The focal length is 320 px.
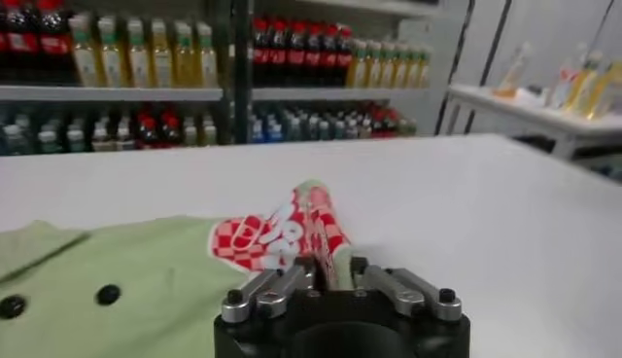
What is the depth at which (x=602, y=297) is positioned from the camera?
1.057 ft

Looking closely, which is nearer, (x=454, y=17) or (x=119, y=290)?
(x=119, y=290)

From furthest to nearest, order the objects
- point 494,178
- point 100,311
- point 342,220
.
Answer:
1. point 494,178
2. point 342,220
3. point 100,311

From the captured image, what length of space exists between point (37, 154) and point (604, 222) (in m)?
1.433

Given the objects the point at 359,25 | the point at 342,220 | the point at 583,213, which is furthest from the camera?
the point at 359,25

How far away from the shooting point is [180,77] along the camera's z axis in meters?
1.111

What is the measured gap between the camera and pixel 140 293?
0.849 ft

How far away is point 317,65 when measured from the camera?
129.0cm

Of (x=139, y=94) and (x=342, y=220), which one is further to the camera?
(x=139, y=94)

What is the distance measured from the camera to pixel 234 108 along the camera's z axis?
1.115m

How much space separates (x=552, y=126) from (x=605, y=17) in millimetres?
2544

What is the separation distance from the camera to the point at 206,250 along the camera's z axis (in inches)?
12.29

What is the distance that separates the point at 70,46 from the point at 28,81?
0.524 ft

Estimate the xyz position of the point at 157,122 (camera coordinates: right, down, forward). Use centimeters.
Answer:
(-57.0, -23.1, 118.8)

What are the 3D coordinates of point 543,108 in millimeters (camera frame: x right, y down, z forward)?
(838, -272, 1144)

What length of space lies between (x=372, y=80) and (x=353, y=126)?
0.718ft

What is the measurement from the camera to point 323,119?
1513 mm

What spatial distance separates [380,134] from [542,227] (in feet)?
3.769

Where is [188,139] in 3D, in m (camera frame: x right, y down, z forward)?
(-0.460, -0.166, 1.196)

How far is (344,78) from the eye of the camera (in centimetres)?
137.9

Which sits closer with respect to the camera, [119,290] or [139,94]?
[119,290]

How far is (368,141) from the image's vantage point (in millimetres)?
621

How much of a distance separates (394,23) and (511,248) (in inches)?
64.32
